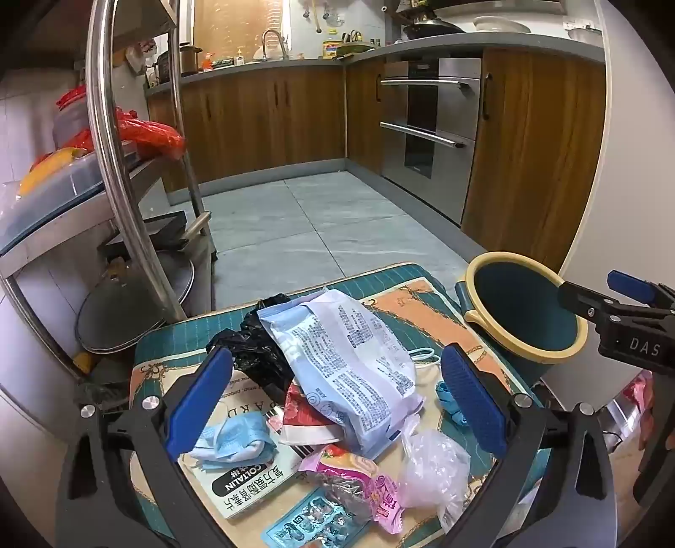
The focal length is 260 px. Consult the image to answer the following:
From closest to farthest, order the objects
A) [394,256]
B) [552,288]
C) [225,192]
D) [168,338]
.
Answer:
[168,338] < [552,288] < [394,256] < [225,192]

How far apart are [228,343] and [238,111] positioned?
148.1 centimetres

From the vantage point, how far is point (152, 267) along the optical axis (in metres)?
0.30

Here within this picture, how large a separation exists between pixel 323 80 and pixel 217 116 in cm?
66.9

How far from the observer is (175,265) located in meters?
0.50

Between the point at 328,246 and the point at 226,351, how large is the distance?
0.86 meters

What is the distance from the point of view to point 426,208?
3.282ft

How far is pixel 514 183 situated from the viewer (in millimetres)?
559

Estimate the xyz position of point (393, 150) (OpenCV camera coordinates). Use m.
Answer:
(0.277, -0.593, 1.095)

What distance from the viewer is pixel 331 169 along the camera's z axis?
1651 mm

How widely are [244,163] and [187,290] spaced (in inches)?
49.23

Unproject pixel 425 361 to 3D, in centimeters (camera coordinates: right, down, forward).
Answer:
(11.7, 10.9, 30.7)

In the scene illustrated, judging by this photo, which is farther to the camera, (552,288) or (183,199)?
(183,199)

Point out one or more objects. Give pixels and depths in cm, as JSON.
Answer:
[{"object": "mat", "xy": [401, 291], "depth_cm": 40.2}, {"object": "pale-blue bag", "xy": [350, 363], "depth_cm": 23.4}]

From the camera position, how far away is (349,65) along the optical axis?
1172 mm

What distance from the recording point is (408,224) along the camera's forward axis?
1.07m

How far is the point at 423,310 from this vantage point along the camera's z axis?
37.1cm

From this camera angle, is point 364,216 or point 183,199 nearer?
point 364,216
